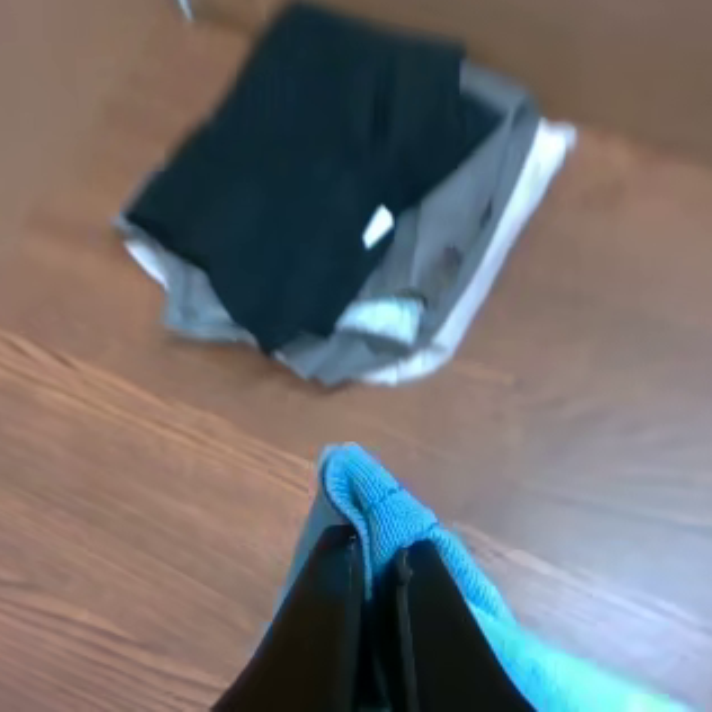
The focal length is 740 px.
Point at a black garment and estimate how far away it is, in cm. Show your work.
Position in the image: (343, 127)
Edge pixels: (215, 284), (414, 36)
Span in pixels = sqrt((414 - 215)^2 + (284 - 36)^2) = 318 px
True span ≈ 23.1 cm
Distance from the camera = focal length * true span / span in pixels = 740 * 23.1 / 318 = 53.8 cm
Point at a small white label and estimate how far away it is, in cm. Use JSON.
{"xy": [384, 219], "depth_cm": 50.6}
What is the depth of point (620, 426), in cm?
55.4
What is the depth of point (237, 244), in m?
0.52
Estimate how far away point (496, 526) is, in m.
0.53
